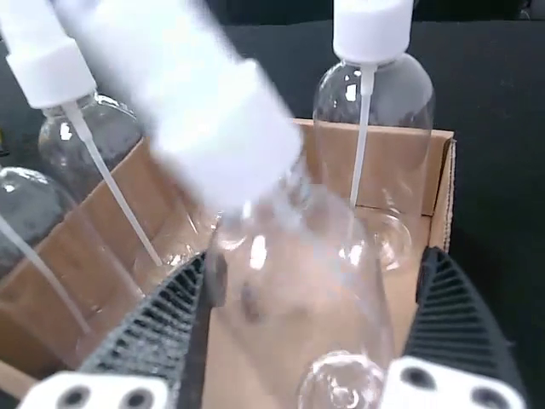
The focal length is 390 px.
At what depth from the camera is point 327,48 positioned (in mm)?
355

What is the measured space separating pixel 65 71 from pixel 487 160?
219mm

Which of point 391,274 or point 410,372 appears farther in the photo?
point 391,274

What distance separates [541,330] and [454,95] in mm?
176

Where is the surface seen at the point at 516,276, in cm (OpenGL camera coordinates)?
(11.1, -3.4, -17.4)

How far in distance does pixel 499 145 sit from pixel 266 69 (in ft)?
0.65

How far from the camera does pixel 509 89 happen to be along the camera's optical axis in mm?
271

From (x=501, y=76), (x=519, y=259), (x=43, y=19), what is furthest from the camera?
(x=501, y=76)

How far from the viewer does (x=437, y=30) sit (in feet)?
1.15

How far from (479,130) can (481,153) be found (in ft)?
0.08

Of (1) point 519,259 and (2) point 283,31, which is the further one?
(2) point 283,31

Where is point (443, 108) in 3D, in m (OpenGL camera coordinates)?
(0.121, 0.064, -0.268)

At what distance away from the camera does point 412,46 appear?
0.34 meters

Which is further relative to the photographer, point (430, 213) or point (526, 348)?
point (430, 213)

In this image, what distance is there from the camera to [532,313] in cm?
16.1

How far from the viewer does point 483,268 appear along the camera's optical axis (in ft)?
0.59

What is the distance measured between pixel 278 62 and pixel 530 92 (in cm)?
19.7

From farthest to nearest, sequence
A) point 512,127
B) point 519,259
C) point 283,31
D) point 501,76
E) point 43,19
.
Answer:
point 283,31
point 501,76
point 512,127
point 519,259
point 43,19

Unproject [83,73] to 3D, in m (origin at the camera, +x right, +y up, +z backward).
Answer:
(-0.058, 0.040, -0.121)

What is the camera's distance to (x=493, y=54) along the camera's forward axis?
306 mm

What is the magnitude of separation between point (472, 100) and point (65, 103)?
255 millimetres

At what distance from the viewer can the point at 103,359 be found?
0.08 metres

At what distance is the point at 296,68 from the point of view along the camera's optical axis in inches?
13.15
